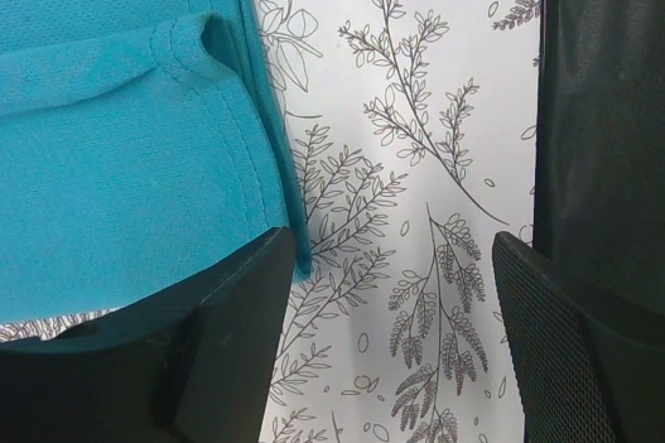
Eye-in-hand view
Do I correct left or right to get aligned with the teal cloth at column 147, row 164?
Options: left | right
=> left
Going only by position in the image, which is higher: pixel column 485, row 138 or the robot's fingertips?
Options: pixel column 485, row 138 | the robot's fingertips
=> pixel column 485, row 138
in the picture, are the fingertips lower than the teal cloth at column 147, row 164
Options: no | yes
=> yes
